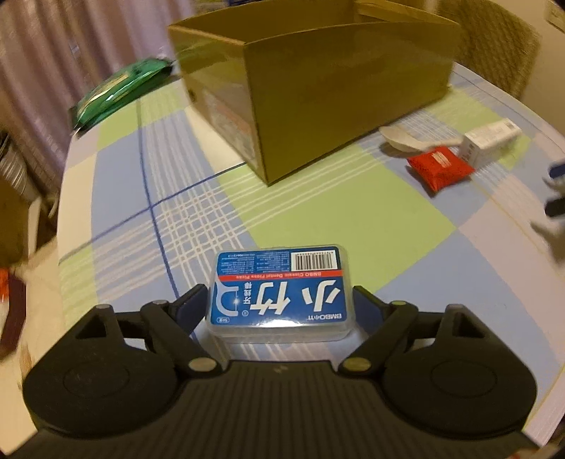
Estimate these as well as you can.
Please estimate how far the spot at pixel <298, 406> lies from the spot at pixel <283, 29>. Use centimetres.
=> 42.2cm
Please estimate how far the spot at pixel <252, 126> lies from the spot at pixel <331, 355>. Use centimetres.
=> 16.1cm
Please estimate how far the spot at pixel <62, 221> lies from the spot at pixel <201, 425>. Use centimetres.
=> 30.9cm
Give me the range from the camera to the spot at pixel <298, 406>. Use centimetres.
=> 4.6cm
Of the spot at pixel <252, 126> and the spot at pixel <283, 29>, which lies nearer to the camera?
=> the spot at pixel <252, 126>
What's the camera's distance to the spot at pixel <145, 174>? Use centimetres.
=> 25.4cm
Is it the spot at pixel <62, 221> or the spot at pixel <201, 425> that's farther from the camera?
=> the spot at pixel <62, 221>
